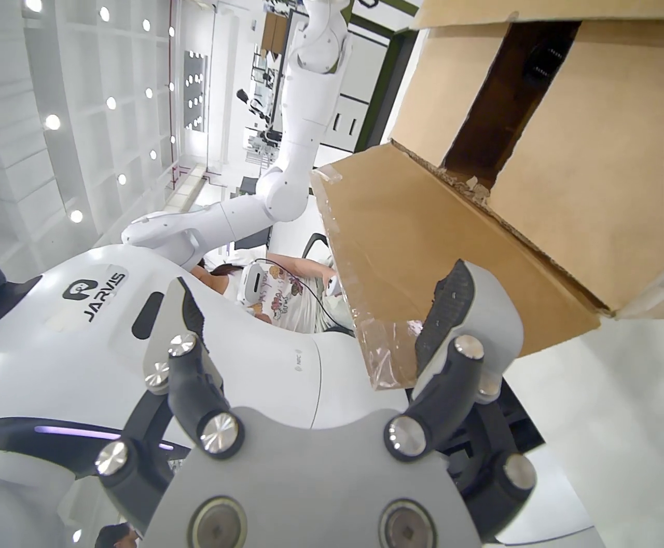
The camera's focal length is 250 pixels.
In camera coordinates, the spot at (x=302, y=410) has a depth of 35.6 cm.
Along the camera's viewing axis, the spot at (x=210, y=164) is 646.1 cm out.
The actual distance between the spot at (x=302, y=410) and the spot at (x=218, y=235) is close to 36.8 cm.
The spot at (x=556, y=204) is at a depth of 13.7 cm.
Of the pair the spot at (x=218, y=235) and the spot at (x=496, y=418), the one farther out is the spot at (x=218, y=235).
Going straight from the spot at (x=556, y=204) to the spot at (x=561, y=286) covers 4.9 cm.
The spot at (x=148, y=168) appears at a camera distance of 566.6 cm.
